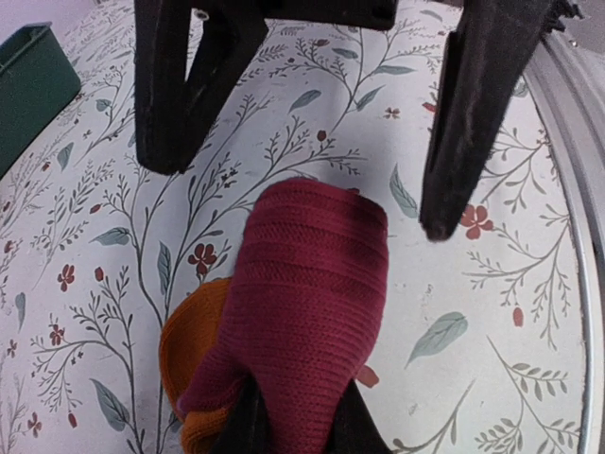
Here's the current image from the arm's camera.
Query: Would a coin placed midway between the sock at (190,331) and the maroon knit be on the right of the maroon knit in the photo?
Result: no
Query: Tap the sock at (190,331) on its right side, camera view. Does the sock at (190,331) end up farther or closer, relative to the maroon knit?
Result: farther
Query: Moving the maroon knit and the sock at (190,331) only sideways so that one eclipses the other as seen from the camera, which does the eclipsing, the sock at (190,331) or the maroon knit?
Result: the maroon knit
